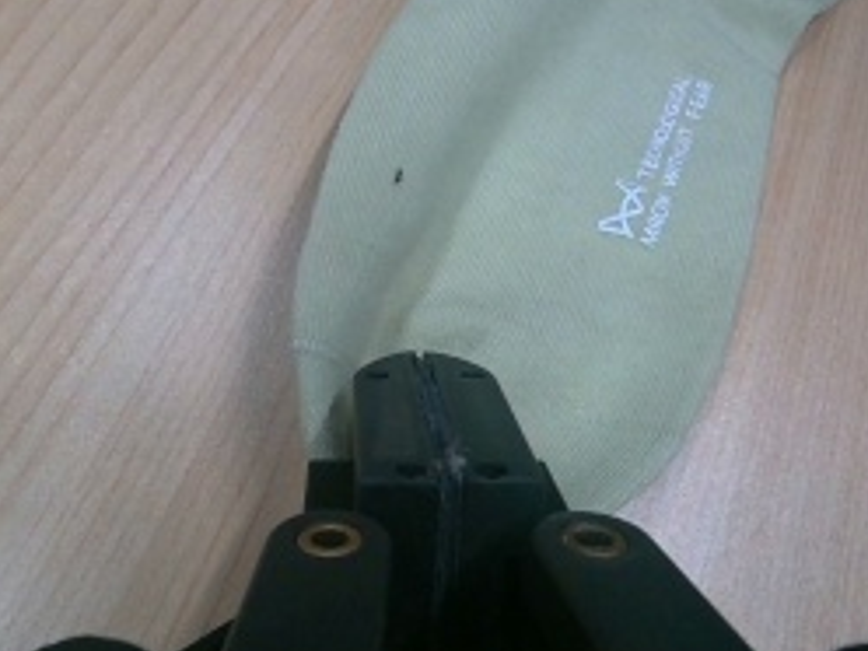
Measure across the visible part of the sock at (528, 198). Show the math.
Actual size ~ 7.3 cm
Endpoints: (341, 134), (742, 271)
Apparent size = sqrt((742 - 341)**2 + (271 - 134)**2) = 424 px
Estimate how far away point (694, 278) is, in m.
0.127
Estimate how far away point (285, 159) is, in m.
0.137
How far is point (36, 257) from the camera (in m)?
0.125
